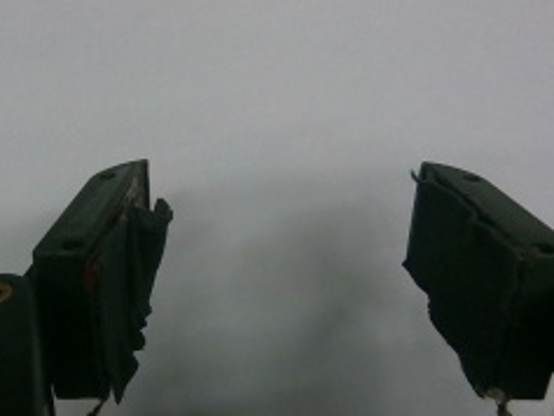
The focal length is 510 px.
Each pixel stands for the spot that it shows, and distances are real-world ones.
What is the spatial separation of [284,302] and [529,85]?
0.105 meters

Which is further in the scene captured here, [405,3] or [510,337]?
[405,3]

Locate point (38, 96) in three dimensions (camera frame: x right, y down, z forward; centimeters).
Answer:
(-7.2, -3.4, 14.6)

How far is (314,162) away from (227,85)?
0.124 feet

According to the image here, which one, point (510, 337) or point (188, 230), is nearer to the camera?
point (510, 337)

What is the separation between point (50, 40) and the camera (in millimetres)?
159

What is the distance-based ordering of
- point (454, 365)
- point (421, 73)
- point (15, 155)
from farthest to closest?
point (421, 73), point (15, 155), point (454, 365)

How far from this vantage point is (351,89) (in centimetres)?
15.5

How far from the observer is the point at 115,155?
0.137 meters

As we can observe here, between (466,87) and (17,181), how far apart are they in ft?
0.438

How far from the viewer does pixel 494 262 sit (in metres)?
0.078

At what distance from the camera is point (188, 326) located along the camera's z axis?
4.53 inches

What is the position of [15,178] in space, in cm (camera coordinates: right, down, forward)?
(-7.1, -0.8, 13.1)

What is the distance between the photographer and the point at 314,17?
6.74 inches

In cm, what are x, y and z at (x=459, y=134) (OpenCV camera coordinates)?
(5.2, -2.1, 14.8)

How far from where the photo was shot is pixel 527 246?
74mm

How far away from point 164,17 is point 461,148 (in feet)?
0.342

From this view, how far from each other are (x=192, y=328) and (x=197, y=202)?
0.033 m

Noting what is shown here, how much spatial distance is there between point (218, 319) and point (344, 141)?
6.2 centimetres

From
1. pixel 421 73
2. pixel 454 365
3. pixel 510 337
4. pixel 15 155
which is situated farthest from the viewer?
pixel 421 73

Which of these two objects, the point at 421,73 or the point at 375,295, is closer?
the point at 375,295

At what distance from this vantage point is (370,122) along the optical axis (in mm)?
149

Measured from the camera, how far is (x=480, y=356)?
0.266 feet
